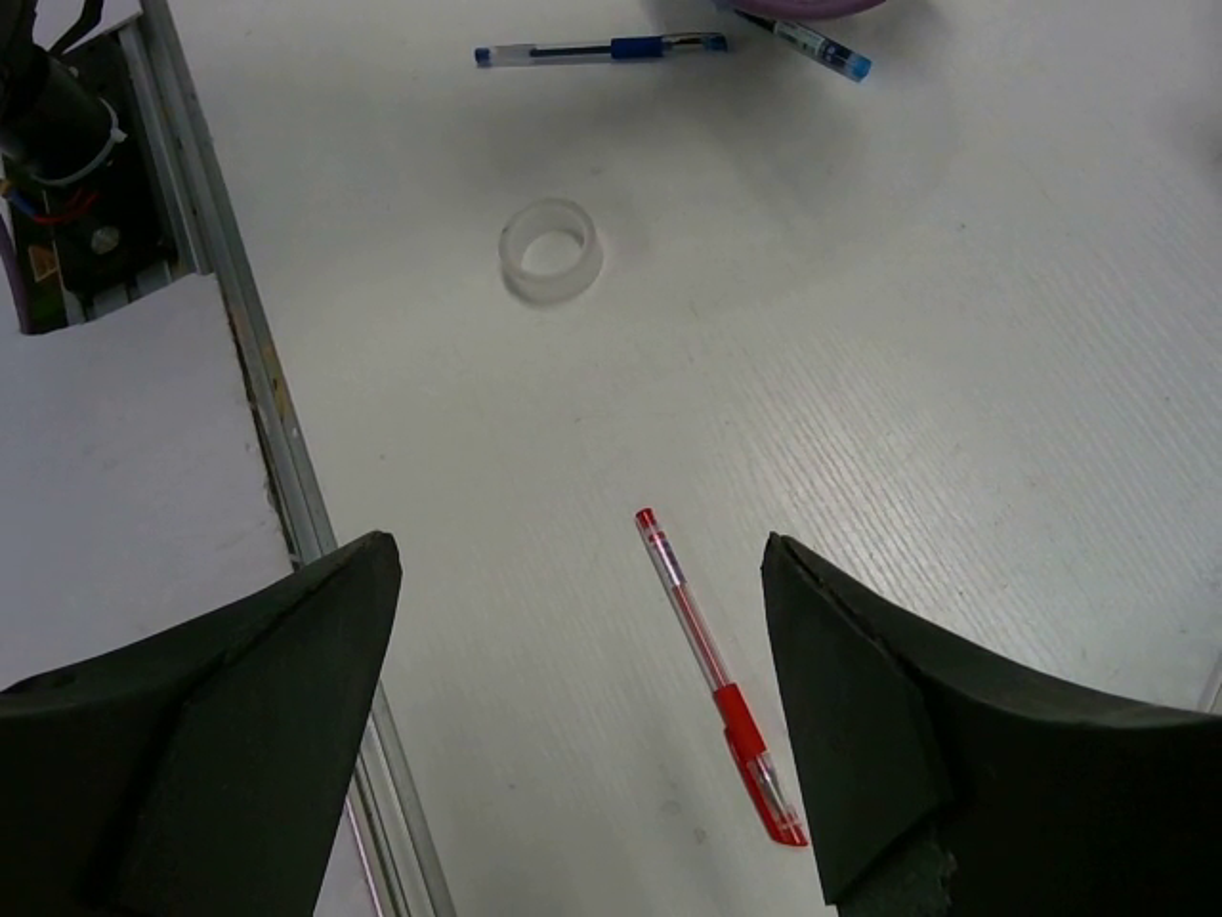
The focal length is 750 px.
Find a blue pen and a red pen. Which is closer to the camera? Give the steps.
Blue pen: at (652, 46), depth ≈ 42.1 cm
Red pen: at (749, 749), depth ≈ 30.1 cm
Depths: 30.1 < 42.1
Closer to the camera: red pen
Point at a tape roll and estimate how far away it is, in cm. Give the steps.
Location: (554, 214)
Edges: (502, 266), (596, 235)
Span in the image = sqrt((596 - 502)^2 + (266 - 235)^2) = 99 px
Actual span ≈ 5.1 cm
Distance = focal length * actual span / span in the image = 750 * 5.1 / 99 = 38.6 cm
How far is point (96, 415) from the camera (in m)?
0.419
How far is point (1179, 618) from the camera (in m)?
0.291
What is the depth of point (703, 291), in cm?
37.3
